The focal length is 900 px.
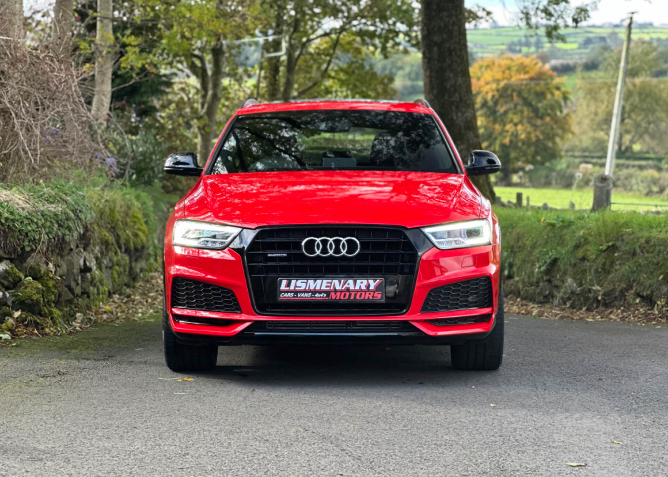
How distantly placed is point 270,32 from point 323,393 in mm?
26750

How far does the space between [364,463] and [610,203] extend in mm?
7947

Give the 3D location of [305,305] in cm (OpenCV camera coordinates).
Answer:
(-17, 40, 543)

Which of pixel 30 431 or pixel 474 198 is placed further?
pixel 474 198

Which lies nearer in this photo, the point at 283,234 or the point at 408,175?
the point at 283,234

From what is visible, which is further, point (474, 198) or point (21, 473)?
point (474, 198)

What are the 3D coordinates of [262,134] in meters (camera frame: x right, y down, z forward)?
(-0.56, -0.81, 6.99)

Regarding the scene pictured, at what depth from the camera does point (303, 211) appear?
5445mm

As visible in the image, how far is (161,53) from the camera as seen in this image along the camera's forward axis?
23.0 metres

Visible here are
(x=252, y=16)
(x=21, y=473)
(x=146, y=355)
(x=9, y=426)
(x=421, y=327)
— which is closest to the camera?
(x=21, y=473)

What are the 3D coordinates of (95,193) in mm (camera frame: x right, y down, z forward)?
(-2675, -506, 10062)

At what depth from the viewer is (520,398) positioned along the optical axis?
5.34m

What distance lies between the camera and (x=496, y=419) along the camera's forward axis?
15.9 feet

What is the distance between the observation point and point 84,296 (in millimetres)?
8609

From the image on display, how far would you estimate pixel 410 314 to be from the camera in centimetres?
541

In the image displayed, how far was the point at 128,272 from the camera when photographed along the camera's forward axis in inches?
427

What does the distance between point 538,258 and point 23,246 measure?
213 inches

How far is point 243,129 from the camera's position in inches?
278

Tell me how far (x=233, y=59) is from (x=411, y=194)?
86.8ft

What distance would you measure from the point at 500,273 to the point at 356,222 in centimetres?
111

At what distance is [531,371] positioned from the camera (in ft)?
20.3

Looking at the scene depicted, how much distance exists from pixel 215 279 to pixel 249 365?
117cm

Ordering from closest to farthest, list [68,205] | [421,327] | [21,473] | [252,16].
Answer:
[21,473]
[421,327]
[68,205]
[252,16]
